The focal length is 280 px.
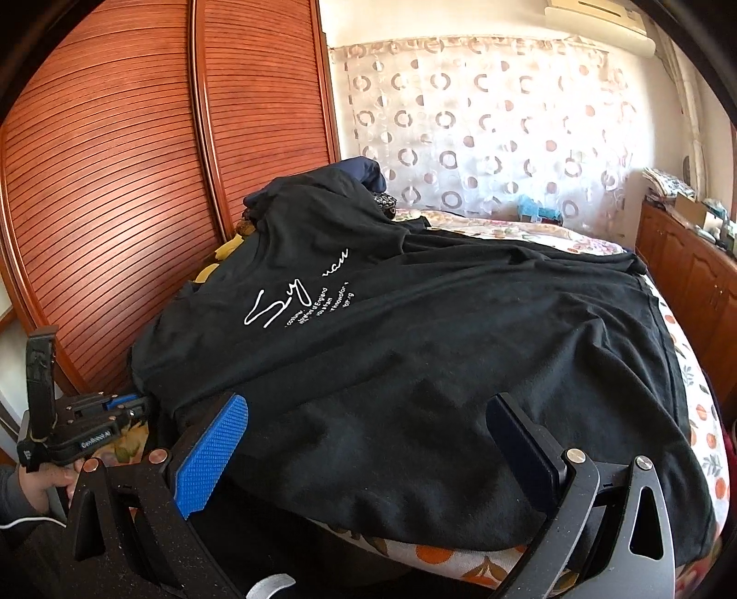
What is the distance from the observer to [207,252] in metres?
0.86

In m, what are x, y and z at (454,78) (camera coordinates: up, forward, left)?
(1.597, 1.438, -0.584)

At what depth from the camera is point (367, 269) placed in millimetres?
439

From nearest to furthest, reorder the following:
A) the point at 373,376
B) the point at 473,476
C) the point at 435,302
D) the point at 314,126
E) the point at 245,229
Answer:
the point at 473,476, the point at 373,376, the point at 435,302, the point at 245,229, the point at 314,126

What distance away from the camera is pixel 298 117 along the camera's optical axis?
1024 millimetres

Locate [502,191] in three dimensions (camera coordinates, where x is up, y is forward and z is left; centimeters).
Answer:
(85.1, 178.5, -94.2)

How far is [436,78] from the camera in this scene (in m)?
1.49

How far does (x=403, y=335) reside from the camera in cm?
31.6

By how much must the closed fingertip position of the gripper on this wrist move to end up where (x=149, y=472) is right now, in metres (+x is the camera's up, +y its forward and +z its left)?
(-0.009, -0.074, 0.064)

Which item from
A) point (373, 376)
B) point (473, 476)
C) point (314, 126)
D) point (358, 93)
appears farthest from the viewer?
point (358, 93)

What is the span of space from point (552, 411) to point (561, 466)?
0.18 metres

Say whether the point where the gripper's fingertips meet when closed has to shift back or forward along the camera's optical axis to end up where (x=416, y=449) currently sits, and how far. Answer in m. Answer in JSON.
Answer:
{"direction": "forward", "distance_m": 0.069}

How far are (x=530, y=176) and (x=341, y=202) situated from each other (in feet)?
5.78

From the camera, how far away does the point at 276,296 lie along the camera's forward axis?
1.319 ft

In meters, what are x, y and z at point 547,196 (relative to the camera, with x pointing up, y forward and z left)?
(0.804, 1.630, -1.243)

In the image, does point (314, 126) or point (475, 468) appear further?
point (314, 126)

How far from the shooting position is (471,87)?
1433 millimetres

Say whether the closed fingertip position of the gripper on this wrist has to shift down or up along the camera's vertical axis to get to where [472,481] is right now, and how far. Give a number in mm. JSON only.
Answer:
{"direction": "down", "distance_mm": 78}

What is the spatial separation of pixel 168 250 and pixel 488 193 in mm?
1963

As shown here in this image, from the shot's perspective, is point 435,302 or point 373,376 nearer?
point 373,376

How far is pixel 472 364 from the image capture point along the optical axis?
0.27 metres

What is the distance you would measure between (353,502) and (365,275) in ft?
1.05

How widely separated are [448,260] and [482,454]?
0.985 ft

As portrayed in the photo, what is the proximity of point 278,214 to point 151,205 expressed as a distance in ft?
1.73

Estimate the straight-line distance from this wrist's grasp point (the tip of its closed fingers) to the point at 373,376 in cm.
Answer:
14.3

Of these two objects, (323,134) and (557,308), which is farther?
(323,134)

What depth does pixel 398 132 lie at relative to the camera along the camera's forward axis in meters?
1.86
